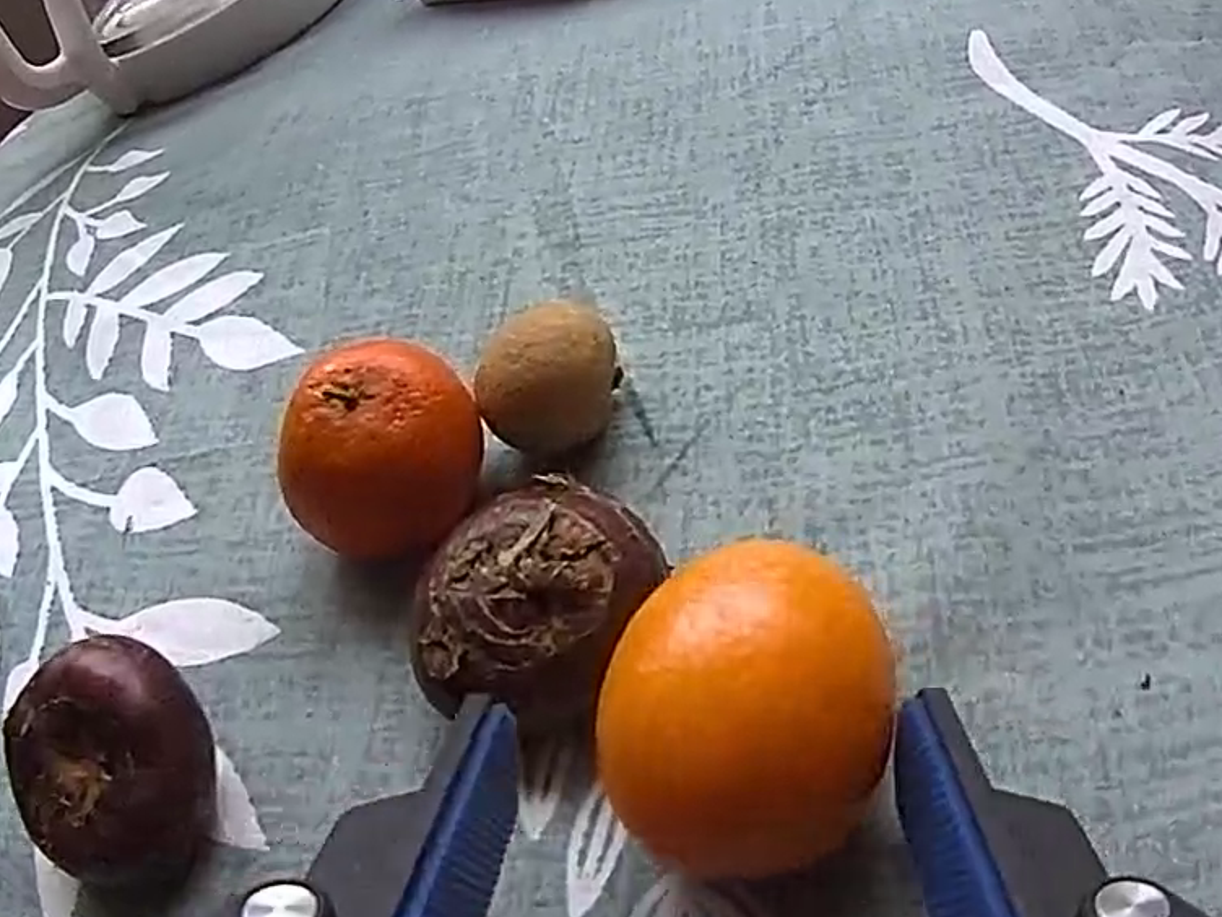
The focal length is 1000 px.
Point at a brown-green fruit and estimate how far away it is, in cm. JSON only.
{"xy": [548, 376], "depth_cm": 17.5}
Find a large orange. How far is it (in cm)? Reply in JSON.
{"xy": [745, 706], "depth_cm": 10.9}
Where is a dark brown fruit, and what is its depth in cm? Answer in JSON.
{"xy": [538, 600], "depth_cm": 14.0}
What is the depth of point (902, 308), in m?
0.191
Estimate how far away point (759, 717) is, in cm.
10.9
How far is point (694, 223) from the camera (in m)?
0.223
